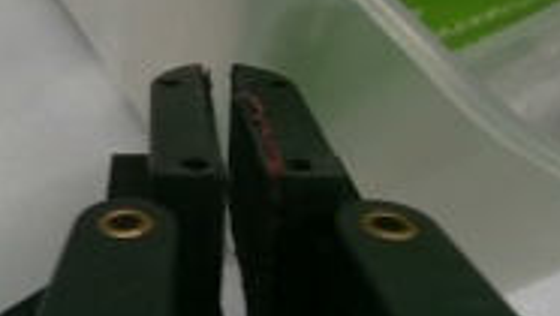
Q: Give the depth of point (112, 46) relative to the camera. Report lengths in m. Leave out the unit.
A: 0.159
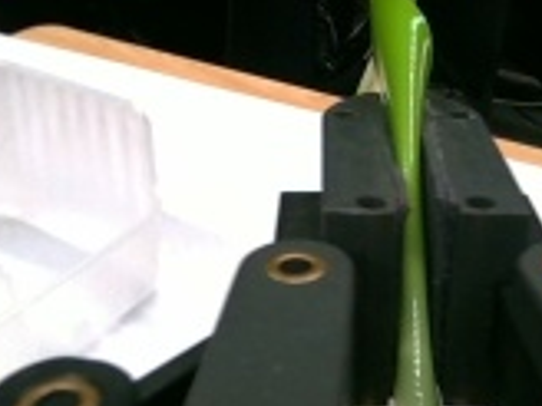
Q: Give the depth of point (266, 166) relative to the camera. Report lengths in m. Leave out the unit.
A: 0.466
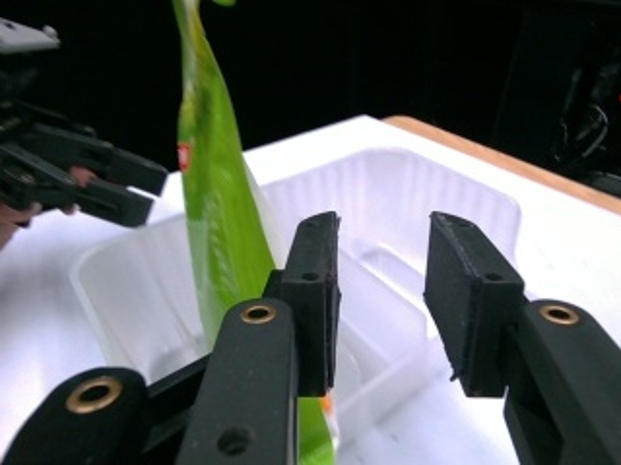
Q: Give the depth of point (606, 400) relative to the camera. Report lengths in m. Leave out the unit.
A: 0.048
